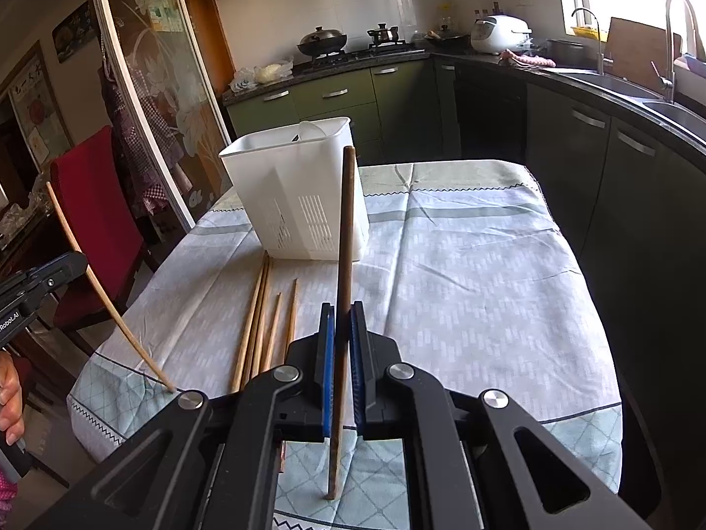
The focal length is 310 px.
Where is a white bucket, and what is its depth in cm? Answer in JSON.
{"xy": [285, 172], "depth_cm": 30.0}
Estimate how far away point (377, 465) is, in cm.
17.9
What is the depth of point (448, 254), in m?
0.334
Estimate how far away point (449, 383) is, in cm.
21.8
